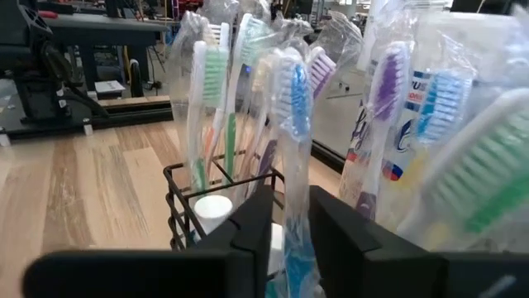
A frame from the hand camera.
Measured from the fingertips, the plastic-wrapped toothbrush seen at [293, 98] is 0.040 meters away.
